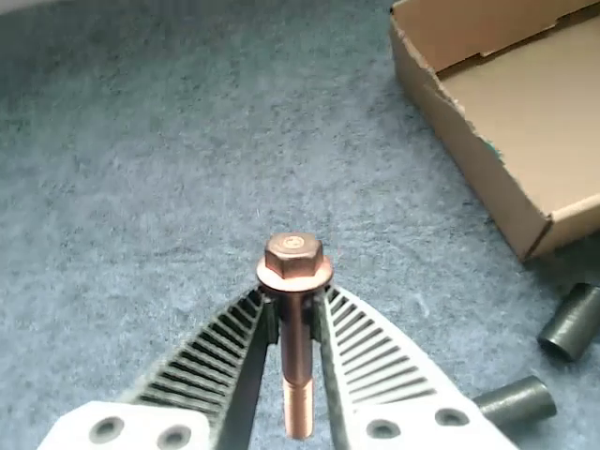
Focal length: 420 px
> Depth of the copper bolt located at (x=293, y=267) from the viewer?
Close to 115 millimeters.
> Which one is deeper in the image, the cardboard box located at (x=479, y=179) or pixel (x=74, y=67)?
Pixel (x=74, y=67), by depth.
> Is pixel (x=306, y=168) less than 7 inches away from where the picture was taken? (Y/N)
N.
